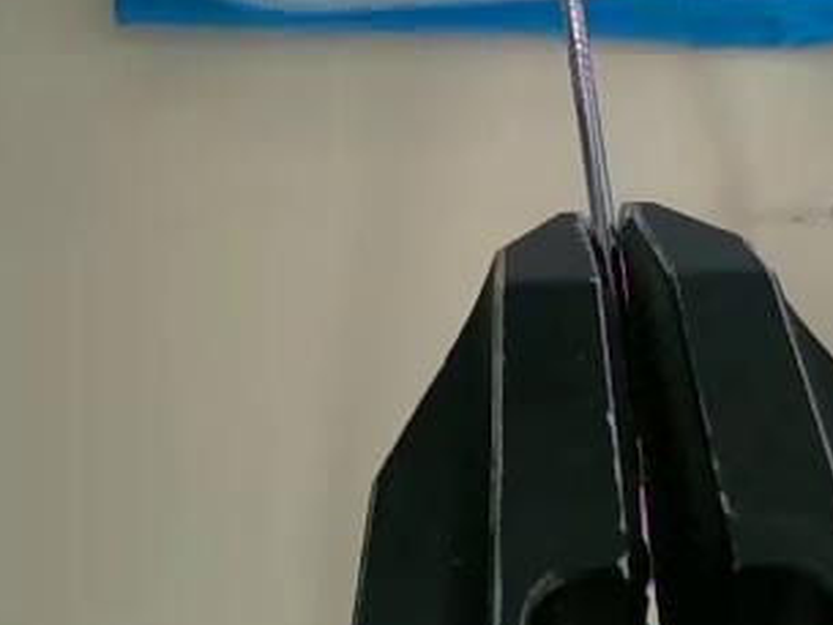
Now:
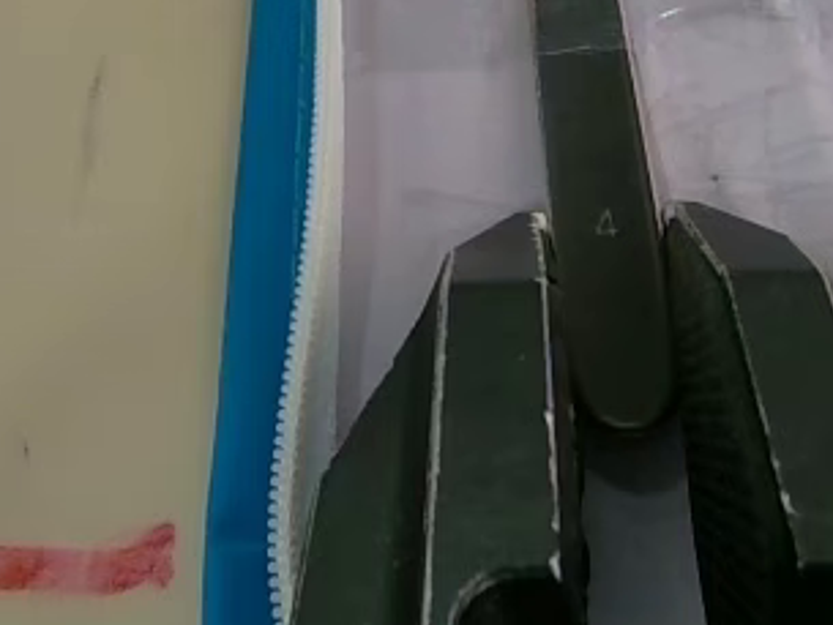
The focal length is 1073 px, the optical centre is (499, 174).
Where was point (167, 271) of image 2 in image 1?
out of view
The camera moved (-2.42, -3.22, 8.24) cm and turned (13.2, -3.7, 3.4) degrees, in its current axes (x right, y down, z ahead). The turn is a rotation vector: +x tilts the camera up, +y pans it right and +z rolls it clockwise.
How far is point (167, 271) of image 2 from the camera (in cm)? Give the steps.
Match in image 1: out of view, so can't triangulate
Depth ≈ 9.6 cm
